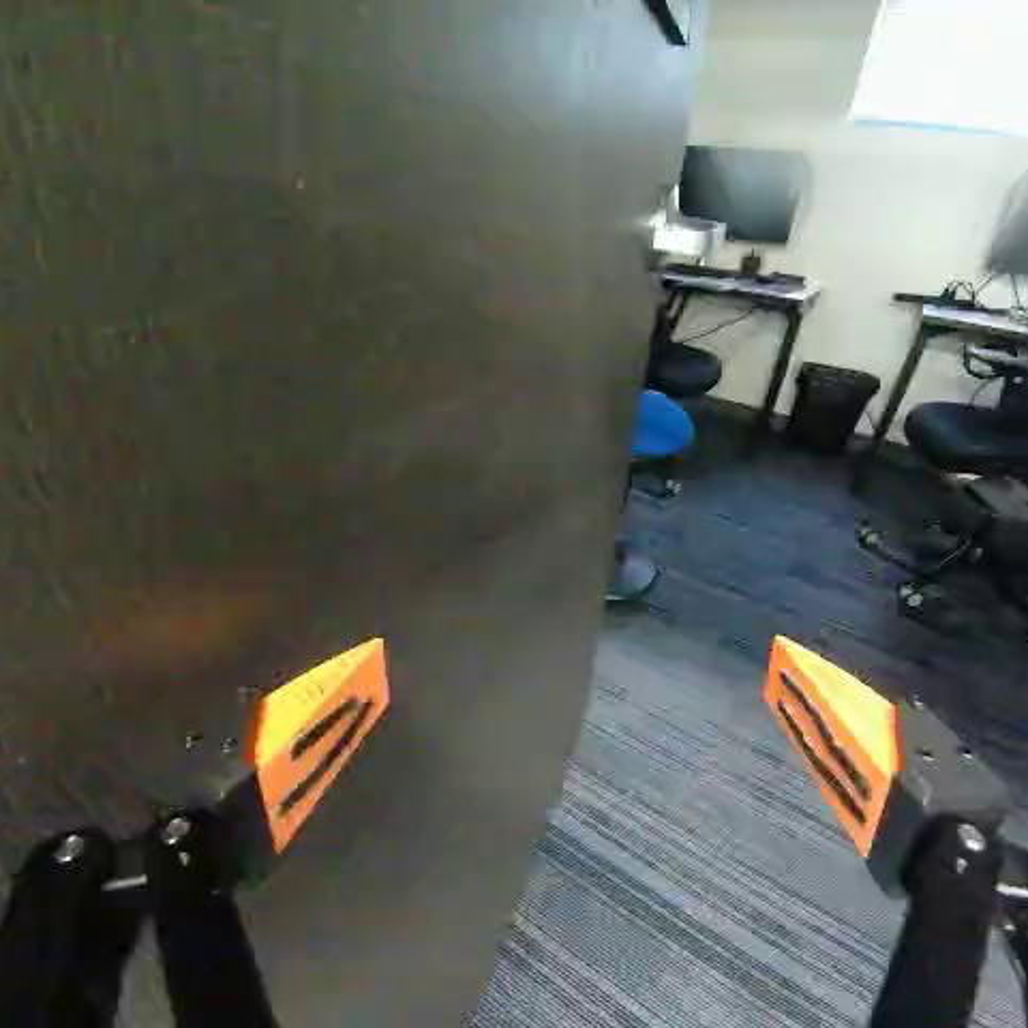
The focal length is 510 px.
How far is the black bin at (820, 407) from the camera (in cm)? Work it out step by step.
Actual size ≈ 31.8 cm
Edges: (794, 402), (859, 416)
Size in pixels = √((859 - 794)² + (416 - 402)²) = 66 px
Depth = focal length × actual size / size in pixels = 510 × 31.8 / 66 = 245.7 cm
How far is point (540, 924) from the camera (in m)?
0.846
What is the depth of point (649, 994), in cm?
78.1
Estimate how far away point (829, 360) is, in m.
2.673
